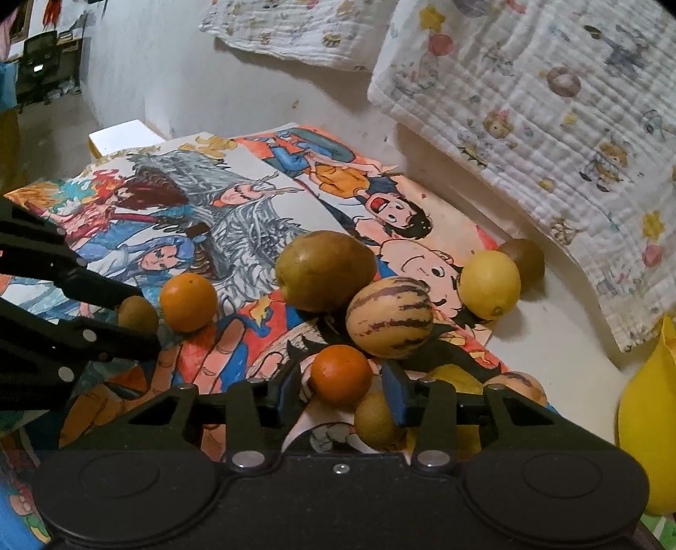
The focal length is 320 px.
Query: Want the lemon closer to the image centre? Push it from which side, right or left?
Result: Right
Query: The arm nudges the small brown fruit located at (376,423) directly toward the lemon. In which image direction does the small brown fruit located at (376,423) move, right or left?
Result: Right
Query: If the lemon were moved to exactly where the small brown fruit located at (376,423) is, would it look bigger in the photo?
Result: Yes
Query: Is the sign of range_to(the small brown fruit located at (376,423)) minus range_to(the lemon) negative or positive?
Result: Negative
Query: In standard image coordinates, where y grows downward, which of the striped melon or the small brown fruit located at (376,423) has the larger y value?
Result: The small brown fruit
